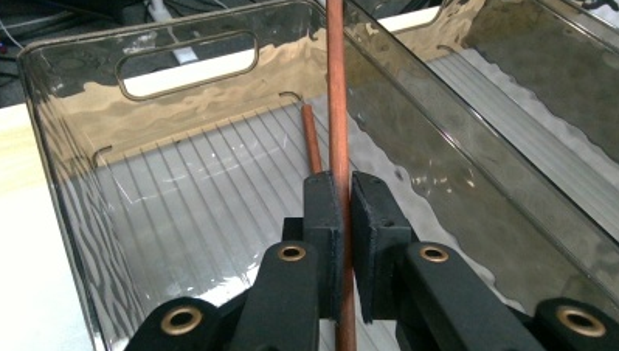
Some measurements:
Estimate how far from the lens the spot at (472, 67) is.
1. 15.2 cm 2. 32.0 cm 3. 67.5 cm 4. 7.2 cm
2.
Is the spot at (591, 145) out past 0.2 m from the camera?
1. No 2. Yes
2.
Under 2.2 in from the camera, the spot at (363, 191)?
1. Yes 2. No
2.
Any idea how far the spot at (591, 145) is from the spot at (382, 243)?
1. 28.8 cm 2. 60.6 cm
1.
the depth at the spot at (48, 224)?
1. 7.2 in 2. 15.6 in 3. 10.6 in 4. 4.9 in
1.
